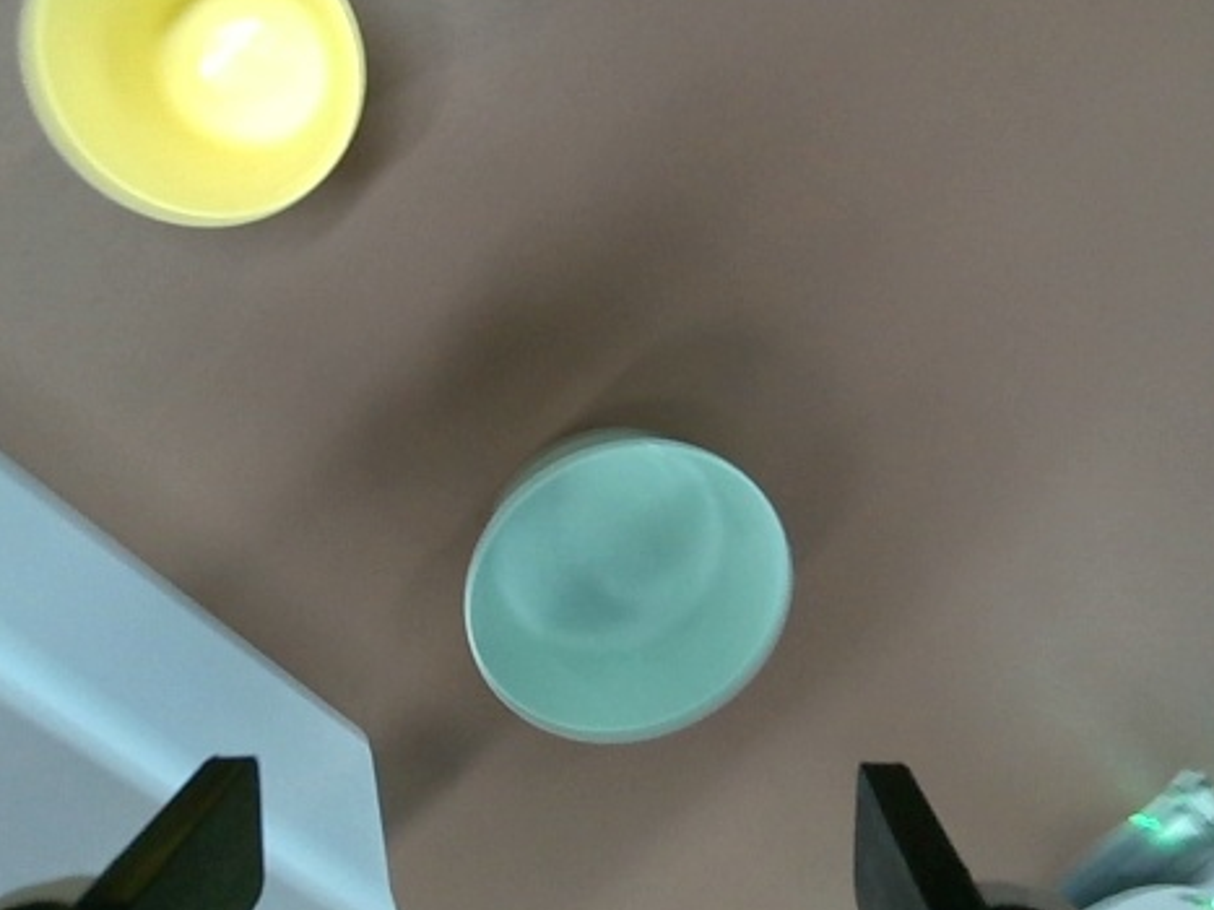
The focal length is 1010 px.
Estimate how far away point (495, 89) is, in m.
0.34
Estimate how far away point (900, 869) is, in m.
0.12
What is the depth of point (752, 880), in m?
0.48
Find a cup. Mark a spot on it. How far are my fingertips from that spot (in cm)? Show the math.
Where the fingertips would meet: at (563, 779), depth ≈ 16.4 cm
Cup: at (627, 596), depth ≈ 41.4 cm
Forward = object depth − fingertip depth = 41.4 − 16.4 = 25.0 cm
Right of the fingertips ≈ 1.1 cm
Down from the fingertips ≈ 1.9 cm
Total distance = √(forward² + right² + down²) = √(25.0² + 1.1² + 1.9²) = 25.1 cm
